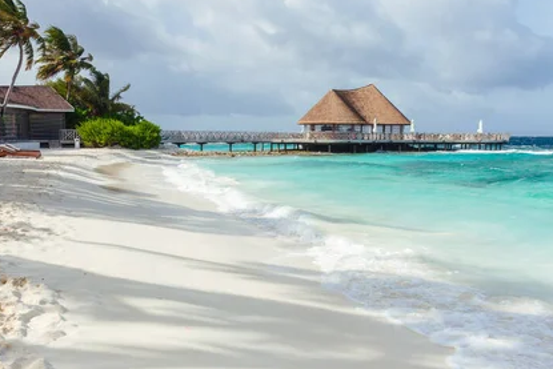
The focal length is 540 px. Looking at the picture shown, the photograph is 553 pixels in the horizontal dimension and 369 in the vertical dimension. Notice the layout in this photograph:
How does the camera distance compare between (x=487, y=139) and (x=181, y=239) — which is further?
(x=487, y=139)

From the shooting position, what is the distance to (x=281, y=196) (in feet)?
52.1

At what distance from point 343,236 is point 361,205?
5.25 m

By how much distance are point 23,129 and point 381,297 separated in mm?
34258

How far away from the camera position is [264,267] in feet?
20.0

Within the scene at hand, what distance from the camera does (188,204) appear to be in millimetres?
11603

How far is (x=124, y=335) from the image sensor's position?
3.55 m

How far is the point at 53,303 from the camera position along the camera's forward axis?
3984 mm

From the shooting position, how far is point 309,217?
10.9m

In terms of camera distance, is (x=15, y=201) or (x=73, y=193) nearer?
(x=15, y=201)

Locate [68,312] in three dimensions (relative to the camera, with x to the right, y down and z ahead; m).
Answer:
(-1.52, 0.93, 3.83)

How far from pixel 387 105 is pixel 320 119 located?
23.9 ft

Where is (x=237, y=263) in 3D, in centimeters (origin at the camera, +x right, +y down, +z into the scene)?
(-44, 90, 615)

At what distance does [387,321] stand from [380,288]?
1.04m

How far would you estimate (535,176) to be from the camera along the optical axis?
27961 millimetres

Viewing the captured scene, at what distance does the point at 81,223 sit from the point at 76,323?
14.2ft

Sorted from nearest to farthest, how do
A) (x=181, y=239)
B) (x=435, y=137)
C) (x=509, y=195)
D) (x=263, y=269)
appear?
(x=263, y=269), (x=181, y=239), (x=509, y=195), (x=435, y=137)

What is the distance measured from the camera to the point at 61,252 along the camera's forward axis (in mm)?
5701

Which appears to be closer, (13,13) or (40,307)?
(40,307)

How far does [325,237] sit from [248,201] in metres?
4.89

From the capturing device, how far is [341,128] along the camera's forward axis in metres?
55.1

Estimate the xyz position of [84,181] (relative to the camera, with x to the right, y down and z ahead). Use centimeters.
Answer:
(-509, -7, 1401)

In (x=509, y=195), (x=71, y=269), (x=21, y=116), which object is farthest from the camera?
(x=21, y=116)
